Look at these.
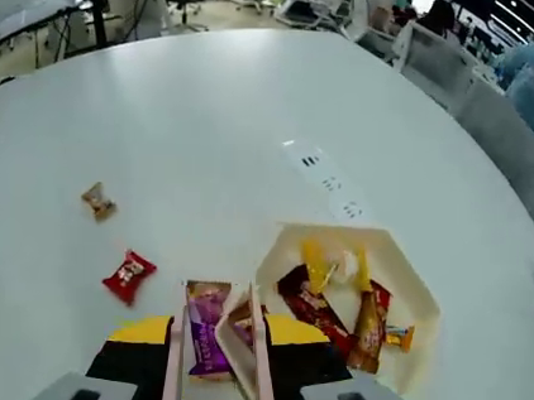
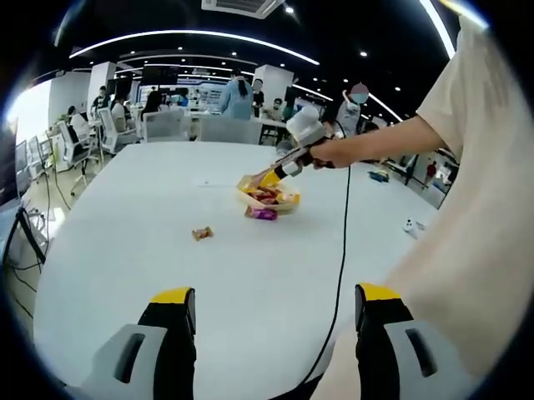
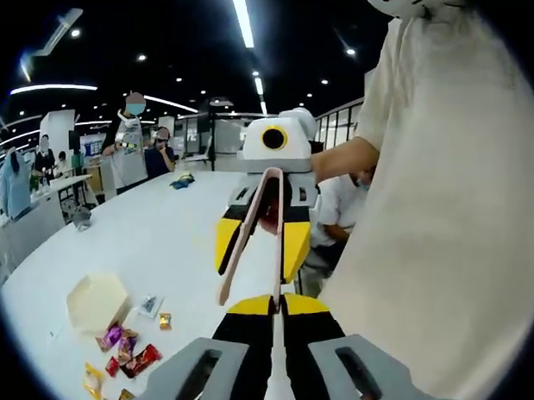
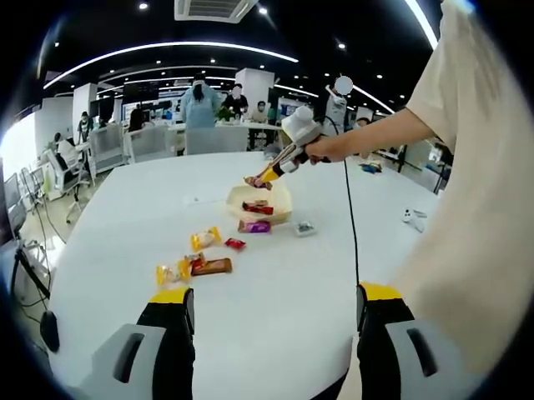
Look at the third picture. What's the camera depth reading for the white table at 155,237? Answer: The camera is 59.0 cm from the white table at 155,237.
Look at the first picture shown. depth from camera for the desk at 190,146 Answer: I'd say 31.5 cm.
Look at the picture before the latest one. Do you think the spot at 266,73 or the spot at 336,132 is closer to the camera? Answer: The spot at 266,73, I think.
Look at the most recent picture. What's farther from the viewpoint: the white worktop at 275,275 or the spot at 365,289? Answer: I think the white worktop at 275,275.
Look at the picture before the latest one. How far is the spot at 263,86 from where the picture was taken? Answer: About 431.9 cm.
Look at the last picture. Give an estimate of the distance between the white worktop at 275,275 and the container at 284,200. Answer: Estimated: 29.1 cm.
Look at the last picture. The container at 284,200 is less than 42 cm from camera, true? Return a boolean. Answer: false
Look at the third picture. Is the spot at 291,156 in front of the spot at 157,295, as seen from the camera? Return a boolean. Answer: true
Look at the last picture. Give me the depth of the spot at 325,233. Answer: 48.1 cm or so.
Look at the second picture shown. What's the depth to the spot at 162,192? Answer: The spot at 162,192 sits about 46.5 cm away.
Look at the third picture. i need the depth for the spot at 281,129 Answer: That's 17.9 cm.
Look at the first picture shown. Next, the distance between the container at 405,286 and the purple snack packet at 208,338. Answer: Somewhere around 19.8 cm.
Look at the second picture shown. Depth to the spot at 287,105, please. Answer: About 367.3 cm from the camera.
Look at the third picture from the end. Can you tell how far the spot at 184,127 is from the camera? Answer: Looks like 167.0 cm.
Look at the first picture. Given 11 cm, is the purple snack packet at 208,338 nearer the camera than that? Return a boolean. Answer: false
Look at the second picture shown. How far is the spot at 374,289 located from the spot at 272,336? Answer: roughly 20.2 cm
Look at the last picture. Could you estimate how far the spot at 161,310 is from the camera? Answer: 7.0 cm or so.
